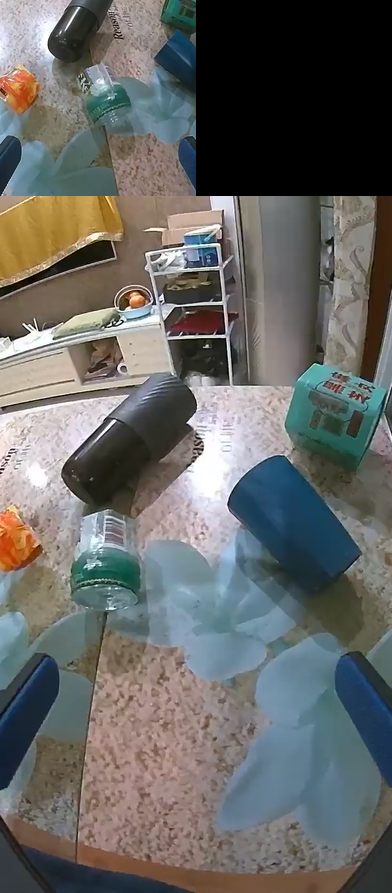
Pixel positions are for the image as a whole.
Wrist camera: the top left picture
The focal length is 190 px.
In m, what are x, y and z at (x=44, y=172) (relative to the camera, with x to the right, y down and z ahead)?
(-0.081, 0.114, 0.264)

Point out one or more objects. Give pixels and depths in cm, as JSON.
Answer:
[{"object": "speckled table", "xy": [153, 187], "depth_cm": 26.7}, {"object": "teal box", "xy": [185, 12], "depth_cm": 34.7}, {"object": "orange packet", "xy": [16, 90], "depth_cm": 24.7}, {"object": "dark blue cup", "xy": [186, 66], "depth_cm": 30.5}, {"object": "green label", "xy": [105, 99], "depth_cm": 25.3}, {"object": "black flask", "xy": [81, 26], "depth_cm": 30.4}]

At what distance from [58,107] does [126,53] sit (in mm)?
171

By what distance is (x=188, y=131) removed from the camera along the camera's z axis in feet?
1.018

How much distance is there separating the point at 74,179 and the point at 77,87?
0.155 metres

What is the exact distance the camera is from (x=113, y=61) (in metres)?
0.355

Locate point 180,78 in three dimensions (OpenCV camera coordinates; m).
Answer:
(0.156, -0.036, 0.334)

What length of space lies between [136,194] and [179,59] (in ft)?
0.779

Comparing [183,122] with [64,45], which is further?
[183,122]

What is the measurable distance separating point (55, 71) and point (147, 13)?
27.4 centimetres

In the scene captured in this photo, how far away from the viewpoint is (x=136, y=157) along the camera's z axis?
0.940 feet

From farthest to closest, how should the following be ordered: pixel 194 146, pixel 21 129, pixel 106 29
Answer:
1. pixel 106 29
2. pixel 21 129
3. pixel 194 146

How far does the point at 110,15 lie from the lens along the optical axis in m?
0.410

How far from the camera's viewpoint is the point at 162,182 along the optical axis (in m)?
0.271

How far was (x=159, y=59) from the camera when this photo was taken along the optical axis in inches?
13.06

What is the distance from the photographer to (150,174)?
276 millimetres

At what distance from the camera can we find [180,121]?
12.50 inches

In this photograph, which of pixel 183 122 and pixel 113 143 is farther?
pixel 183 122
